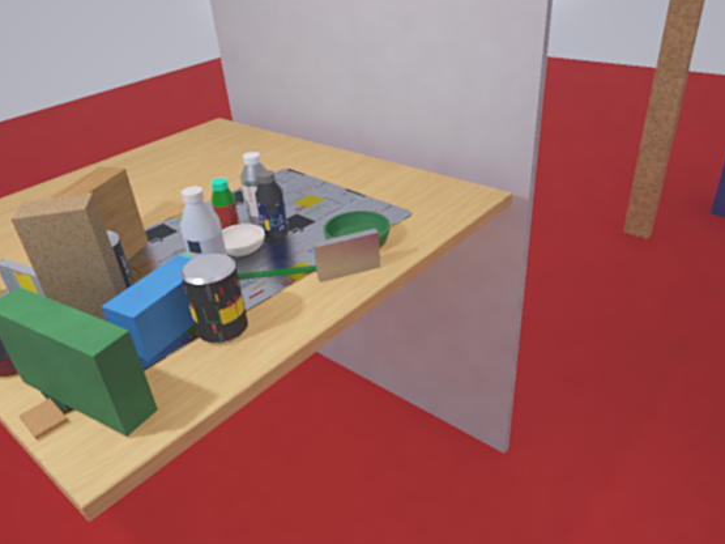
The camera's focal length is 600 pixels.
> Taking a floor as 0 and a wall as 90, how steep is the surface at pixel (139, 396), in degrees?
90
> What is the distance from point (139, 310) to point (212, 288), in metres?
0.103
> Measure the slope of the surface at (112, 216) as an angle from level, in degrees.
90
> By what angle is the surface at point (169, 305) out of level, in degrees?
90
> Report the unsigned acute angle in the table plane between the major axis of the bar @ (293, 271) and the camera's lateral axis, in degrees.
5
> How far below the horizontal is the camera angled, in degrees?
32
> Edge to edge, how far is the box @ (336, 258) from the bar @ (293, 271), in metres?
0.008
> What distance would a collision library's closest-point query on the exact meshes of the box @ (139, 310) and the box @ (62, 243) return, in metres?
0.014
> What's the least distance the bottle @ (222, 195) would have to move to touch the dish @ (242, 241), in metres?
0.010
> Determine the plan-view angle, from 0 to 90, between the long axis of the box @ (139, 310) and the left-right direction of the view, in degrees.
61
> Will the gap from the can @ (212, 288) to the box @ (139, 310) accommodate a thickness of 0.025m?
no
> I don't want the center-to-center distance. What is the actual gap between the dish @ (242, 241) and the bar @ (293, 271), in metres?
0.051
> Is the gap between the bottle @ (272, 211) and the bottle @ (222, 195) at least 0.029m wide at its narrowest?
yes
